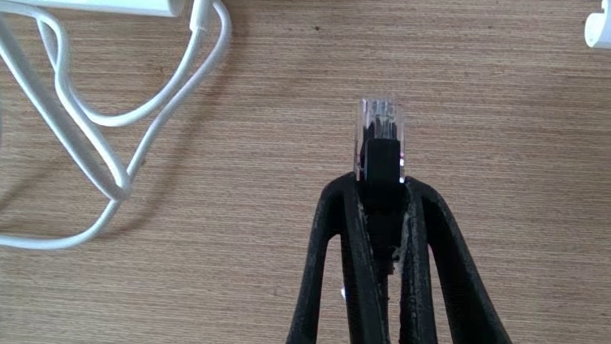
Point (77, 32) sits 183mm from the camera.
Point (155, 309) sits 163mm from the camera.
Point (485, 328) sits 84mm from the camera.
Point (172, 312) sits 162mm from the camera.
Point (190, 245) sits 165mm from the camera.
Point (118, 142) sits 174mm from the camera.
